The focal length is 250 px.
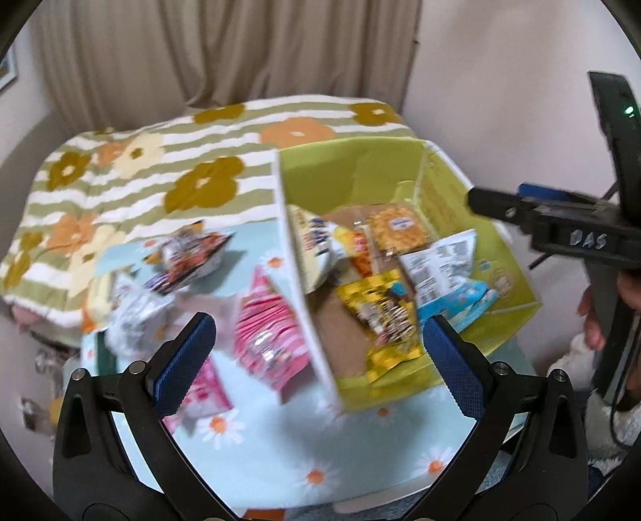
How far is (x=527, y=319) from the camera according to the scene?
0.187 m

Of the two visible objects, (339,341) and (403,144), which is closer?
(339,341)

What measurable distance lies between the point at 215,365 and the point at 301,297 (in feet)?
0.593

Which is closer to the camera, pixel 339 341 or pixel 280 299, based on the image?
pixel 280 299

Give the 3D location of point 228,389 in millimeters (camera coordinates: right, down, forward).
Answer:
(-116, 179, 253)

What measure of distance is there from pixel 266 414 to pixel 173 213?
62.7 centimetres

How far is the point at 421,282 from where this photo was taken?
0.976 ft

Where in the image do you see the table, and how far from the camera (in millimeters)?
(281, 453), 210 millimeters

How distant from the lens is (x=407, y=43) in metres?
0.917

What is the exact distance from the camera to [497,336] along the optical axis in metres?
0.204

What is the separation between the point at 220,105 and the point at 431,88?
43.81 inches

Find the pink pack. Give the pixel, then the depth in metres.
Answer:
(273, 340), 0.209 metres

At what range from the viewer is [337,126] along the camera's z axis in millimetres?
943

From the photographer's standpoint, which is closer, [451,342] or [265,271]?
[451,342]

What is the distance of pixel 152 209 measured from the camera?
641mm

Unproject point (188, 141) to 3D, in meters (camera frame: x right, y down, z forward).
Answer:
(-0.574, -0.449, 0.884)

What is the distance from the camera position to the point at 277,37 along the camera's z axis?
887mm

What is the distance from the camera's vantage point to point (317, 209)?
0.391 metres

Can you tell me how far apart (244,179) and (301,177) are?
0.473m
